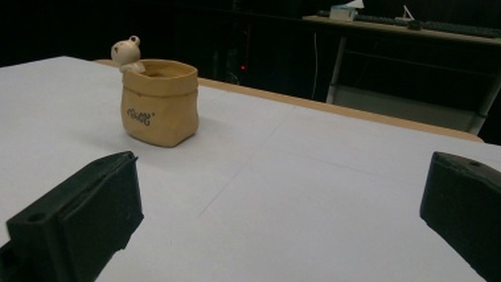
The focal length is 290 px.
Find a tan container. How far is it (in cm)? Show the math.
Pixel: (160, 90)
Edge pixels: (122, 103), (196, 103)
Size in pixels = 196 - 122 = 74 px
True size ~ 7.7 cm
Distance from the camera = focal length * true size / size in pixels = 290 * 7.7 / 74 = 30.2 cm
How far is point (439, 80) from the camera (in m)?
1.538
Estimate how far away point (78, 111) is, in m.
0.375
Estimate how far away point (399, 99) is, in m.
1.588
